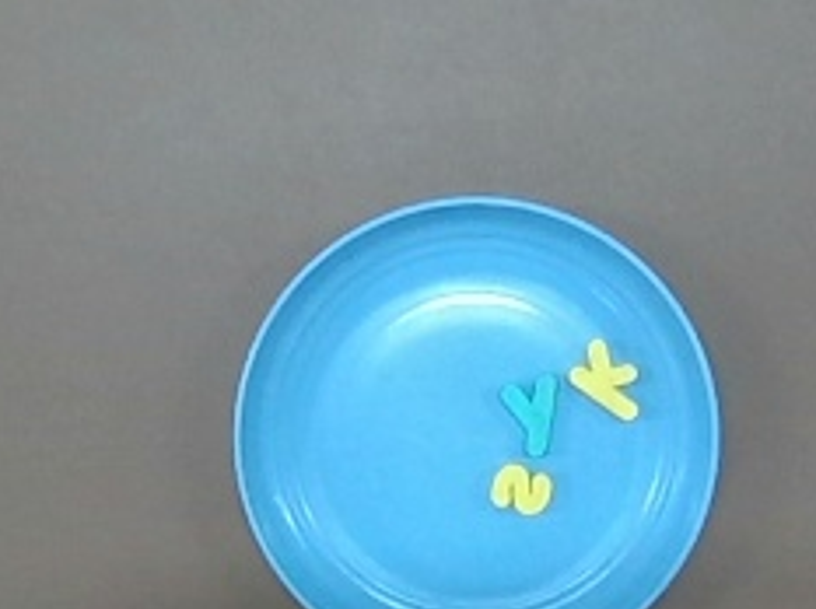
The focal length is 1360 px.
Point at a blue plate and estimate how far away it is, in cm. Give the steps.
Position in the image: (453, 491)
Endpoints: (236, 437), (716, 437)
Size in the image = 716 - 236 = 480 px
Real size ~ 19.6 cm
Depth = focal length * real size / size in the image = 1360 * 19.6 / 480 = 55.5 cm
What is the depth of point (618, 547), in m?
0.570
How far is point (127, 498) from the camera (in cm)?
59.0
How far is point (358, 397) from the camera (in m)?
0.569
